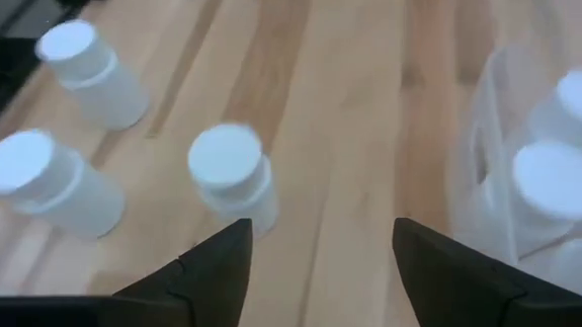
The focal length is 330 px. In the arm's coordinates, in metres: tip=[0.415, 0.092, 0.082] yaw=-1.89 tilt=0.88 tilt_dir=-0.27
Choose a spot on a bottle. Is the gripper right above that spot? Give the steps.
Bottle: at (229, 165)
Spot straight below the gripper: (319, 286)
Gap right in the image ≈ -0.042 m
Gap up in the image ≈ 0.041 m
Image right, in the arm's axes = (cos(yaw), sin(yaw)) = (cos(-1.89), sin(-1.89)) = (-0.314, -0.949)
Image up, in the arm's axes = (-sin(yaw), cos(yaw)) = (0.949, -0.314)
Move = gap right * image right + gap up * image up = -0.042 * (-0.314, -0.949) + 0.041 * (0.949, -0.314) = (0.052, 0.027) m
New position = tip + move = (0.415, 0.092) + (0.052, 0.027) = (0.467, 0.119) m
Distance to move = sqrt(0.052^2 + 0.027^2) = 0.059 m
Lined up (within 0.02 m)? 0.059 >= 0.02, so no
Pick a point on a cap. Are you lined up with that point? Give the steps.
Cap: at (76, 54)
Spot straight below the gripper: (319, 286)
Gap right in the image ≈ -0.144 m
Gap up in the image ≈ 0.123 m
Image right, in the arm's axes = (cos(yaw), sin(yaw)) = (cos(-1.89), sin(-1.89)) = (-0.314, -0.949)
Image up, in the arm's axes = (-sin(yaw), cos(yaw)) = (0.949, -0.314)
Move = gap right * image right + gap up * image up = -0.144 * (-0.314, -0.949) + 0.123 * (0.949, -0.314) = (0.162, 0.098) m
New position = tip + move = (0.415, 0.092) + (0.162, 0.098) = (0.577, 0.190) m
Distance to move = sqrt(0.162^2 + 0.098^2) = 0.189 m
Lined up (within 0.02 m)? 0.189 >= 0.02, so no
